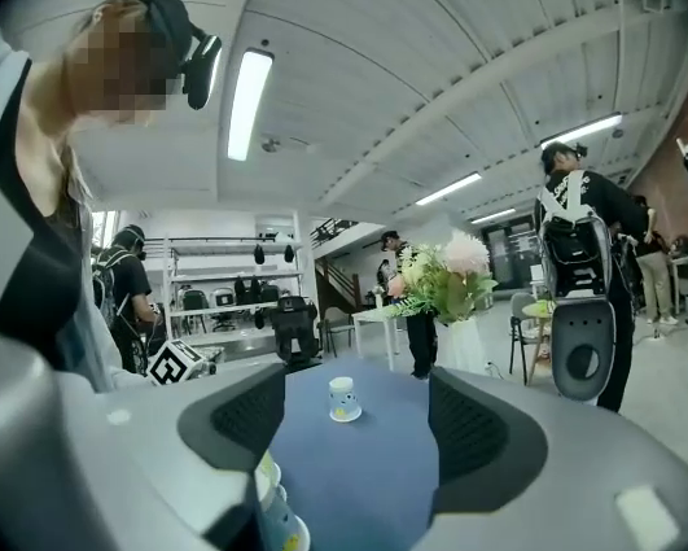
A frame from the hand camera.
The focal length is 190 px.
Query: What's the z-distance of the point at (447, 127) from the camera?
Result: Estimated at 1.92 m.
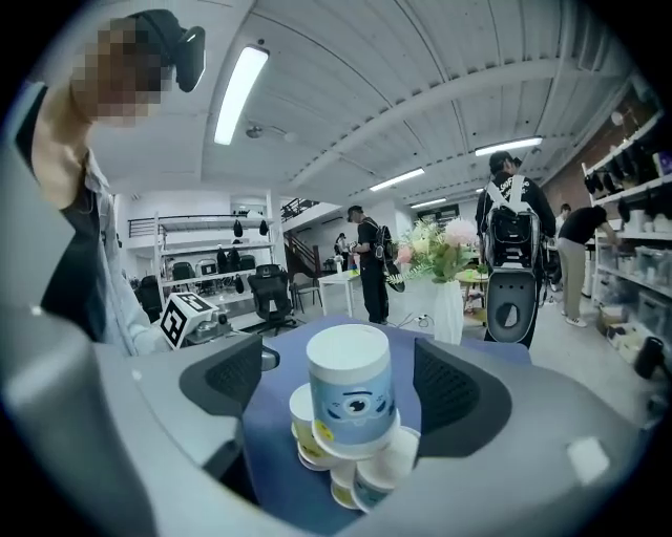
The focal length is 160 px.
Query: What's the z-distance of the point at (261, 152) from the camera?
Result: Estimated at 2.16 m.
